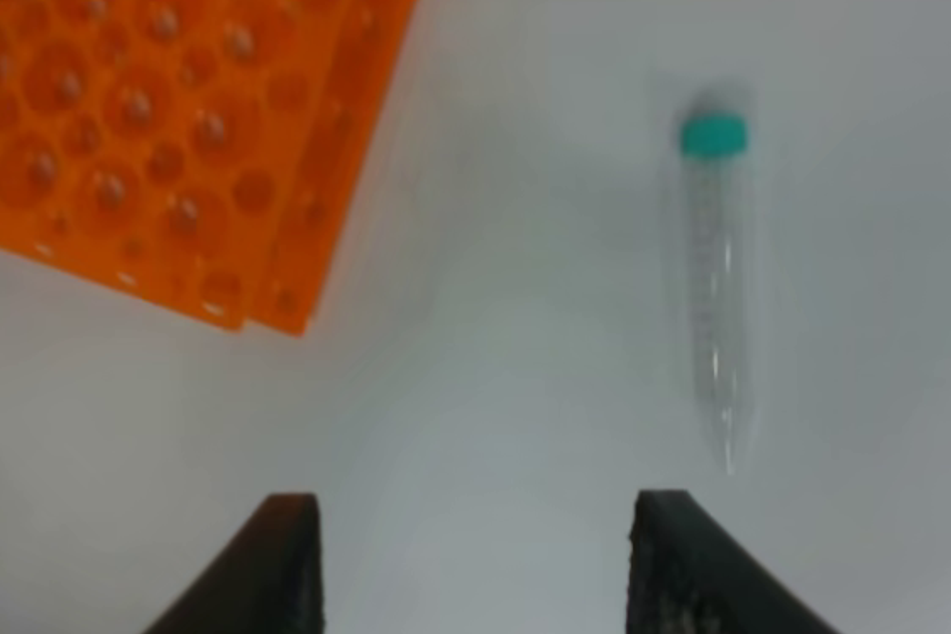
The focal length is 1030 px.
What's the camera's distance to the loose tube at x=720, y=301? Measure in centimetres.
roughly 35.2 cm
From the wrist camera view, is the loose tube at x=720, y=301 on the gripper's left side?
no
